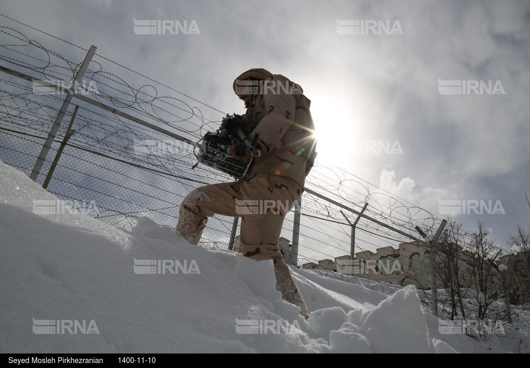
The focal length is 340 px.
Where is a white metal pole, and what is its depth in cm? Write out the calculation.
Location: (61, 114)
Endpoints: (32, 178), (93, 46)
Apparent span = sqrt((93 - 32)^2 + (178 - 46)^2) = 145 px
Physical span ≈ 145.8 cm
Distance = focal length * physical span / apparent span = 340 * 145.8 / 145 = 341.9 cm
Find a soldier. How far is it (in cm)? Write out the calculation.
Location: (261, 174)
Endpoints: (249, 257), (278, 75)
Apparent span = sqrt((278 - 249)^2 + (257 - 75)^2) = 184 px
Physical span ≈ 135.0 cm
Distance = focal length * physical span / apparent span = 340 * 135.0 / 184 = 249.5 cm
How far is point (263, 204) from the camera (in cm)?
232.5
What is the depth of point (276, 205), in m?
2.315
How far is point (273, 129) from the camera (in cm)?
235.4
